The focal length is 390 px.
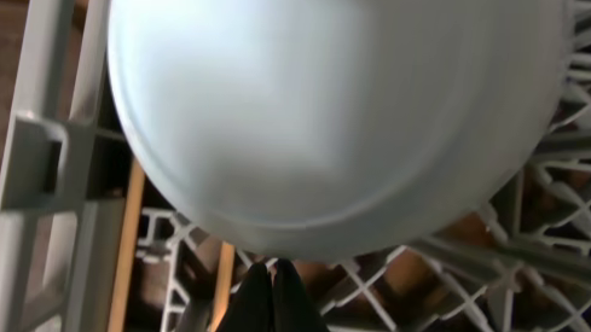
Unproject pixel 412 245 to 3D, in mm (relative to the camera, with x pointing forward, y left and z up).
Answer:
(202, -58, -39)

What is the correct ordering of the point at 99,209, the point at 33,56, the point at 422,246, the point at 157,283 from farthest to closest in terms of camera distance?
the point at 157,283 > the point at 422,246 > the point at 99,209 > the point at 33,56

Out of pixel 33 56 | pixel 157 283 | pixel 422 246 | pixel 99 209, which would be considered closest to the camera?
pixel 33 56

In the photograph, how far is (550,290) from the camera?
210 millimetres

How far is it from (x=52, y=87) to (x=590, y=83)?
0.845 feet

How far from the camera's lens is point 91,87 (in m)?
0.15

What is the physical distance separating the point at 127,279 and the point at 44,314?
0.178 feet

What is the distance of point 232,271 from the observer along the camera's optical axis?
198 millimetres

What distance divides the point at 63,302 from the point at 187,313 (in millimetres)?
63

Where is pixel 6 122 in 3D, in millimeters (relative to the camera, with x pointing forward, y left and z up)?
(205, 162, 24)

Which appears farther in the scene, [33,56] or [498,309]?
[498,309]

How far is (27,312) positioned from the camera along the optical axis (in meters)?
0.13

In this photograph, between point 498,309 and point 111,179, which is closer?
point 111,179

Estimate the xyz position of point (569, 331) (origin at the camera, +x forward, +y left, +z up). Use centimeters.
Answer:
(21.5, -14.0, -8.5)

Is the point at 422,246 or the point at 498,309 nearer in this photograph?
the point at 422,246

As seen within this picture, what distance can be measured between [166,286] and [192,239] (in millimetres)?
30

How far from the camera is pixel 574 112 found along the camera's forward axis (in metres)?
0.21

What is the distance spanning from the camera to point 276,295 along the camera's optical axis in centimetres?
7.7

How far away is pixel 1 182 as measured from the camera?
0.12 meters

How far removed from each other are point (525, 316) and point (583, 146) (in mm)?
98

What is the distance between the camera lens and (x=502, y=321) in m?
0.21

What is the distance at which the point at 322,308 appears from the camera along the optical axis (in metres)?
0.21
